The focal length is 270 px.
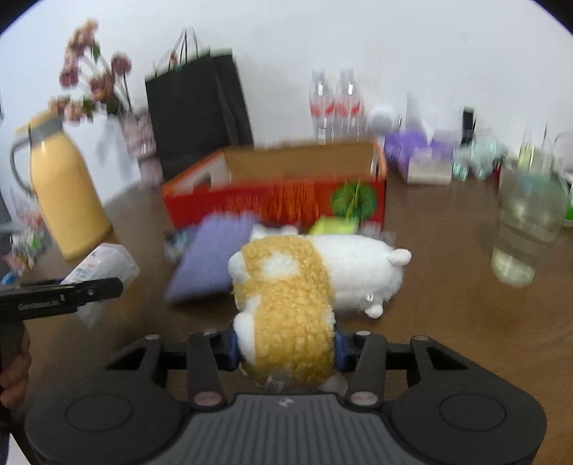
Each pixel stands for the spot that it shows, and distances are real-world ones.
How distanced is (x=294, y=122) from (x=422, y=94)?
0.342m

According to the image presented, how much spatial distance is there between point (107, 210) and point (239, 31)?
0.615m

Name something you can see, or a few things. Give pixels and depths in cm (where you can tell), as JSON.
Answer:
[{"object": "red carton", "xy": [279, 186], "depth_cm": 33.4}, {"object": "plush toy", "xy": [297, 286]}]

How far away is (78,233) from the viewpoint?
419mm

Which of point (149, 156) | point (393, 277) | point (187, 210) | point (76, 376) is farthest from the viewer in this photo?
point (149, 156)

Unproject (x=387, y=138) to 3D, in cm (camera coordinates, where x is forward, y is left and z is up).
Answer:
(50.3, -21.1, 25.3)

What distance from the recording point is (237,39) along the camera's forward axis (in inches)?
20.50

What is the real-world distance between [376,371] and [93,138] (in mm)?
1235

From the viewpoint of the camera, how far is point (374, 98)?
0.545 meters

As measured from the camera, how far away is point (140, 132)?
24.80 inches

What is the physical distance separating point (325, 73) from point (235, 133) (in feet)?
0.887

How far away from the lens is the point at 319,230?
30.8 centimetres

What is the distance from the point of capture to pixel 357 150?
485 mm

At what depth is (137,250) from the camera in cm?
39.0

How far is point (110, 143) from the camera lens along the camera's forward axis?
31.73 inches

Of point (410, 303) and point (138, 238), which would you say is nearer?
point (410, 303)

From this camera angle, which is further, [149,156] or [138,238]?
[149,156]

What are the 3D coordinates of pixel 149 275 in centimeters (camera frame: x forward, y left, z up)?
(32.5, 18.8, -2.5)
